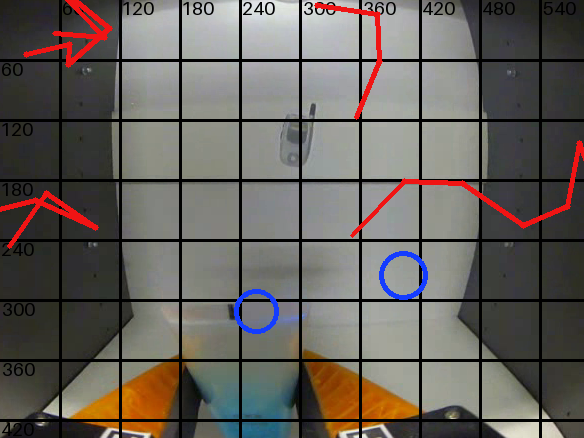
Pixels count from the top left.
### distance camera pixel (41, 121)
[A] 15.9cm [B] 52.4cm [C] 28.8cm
[A] 15.9cm

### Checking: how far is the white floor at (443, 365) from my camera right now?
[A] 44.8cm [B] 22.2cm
[B] 22.2cm

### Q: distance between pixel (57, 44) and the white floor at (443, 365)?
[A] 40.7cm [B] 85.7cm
[A] 40.7cm

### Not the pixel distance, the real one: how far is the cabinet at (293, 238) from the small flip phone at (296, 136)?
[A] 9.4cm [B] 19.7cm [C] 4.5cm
[A] 9.4cm

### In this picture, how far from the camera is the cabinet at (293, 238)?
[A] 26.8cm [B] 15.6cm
[A] 26.8cm

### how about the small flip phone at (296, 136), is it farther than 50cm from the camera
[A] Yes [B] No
[B] No

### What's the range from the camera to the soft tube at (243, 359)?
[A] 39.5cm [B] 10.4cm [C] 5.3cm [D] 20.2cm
[B] 10.4cm

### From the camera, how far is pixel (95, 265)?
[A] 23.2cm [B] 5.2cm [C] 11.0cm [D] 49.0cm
[A] 23.2cm

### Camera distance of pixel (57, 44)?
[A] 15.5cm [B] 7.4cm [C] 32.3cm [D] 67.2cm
[A] 15.5cm

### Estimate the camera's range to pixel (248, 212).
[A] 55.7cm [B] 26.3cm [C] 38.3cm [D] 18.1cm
[B] 26.3cm

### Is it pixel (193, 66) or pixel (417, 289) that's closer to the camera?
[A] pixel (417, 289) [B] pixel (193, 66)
[B] pixel (193, 66)

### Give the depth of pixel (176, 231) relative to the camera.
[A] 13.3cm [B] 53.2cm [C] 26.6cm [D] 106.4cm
[C] 26.6cm

